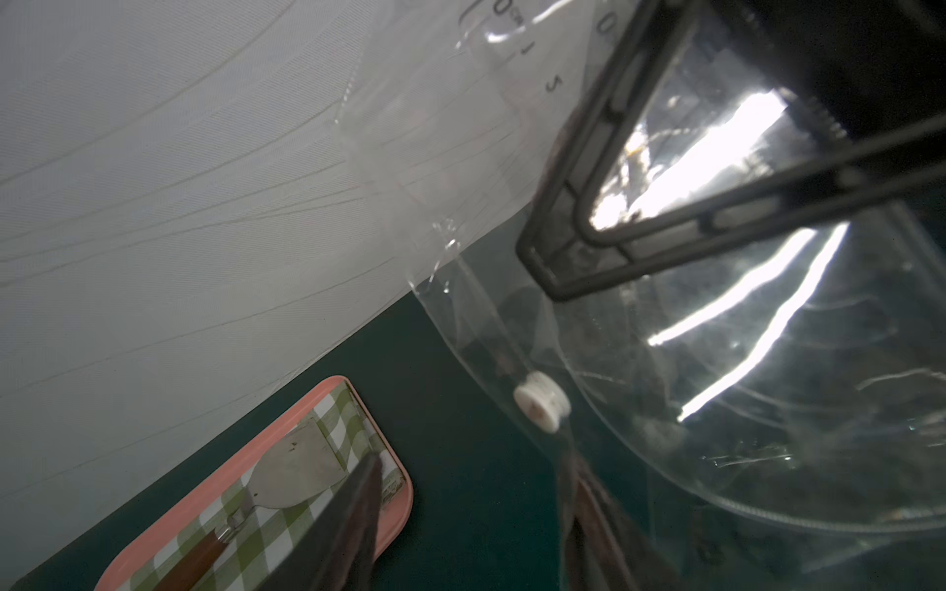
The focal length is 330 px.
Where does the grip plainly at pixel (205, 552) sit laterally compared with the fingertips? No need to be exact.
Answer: 25 cm to the left
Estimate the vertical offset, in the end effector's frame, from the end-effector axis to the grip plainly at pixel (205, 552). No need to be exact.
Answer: 27 cm down
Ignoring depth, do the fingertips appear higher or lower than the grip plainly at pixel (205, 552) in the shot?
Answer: higher
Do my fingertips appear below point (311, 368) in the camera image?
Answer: yes
